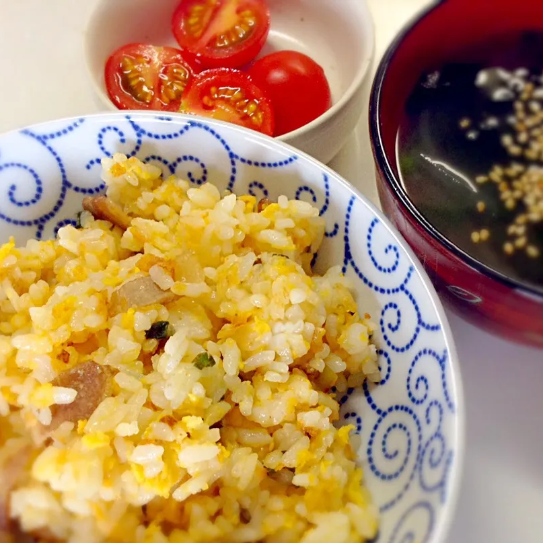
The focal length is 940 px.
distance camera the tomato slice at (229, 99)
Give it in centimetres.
approximately 28 centimetres
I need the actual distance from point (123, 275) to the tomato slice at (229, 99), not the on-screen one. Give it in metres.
approximately 0.08 metres
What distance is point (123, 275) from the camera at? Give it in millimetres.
approximately 224 millimetres
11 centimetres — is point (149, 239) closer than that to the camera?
no
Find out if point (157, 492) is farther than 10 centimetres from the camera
yes
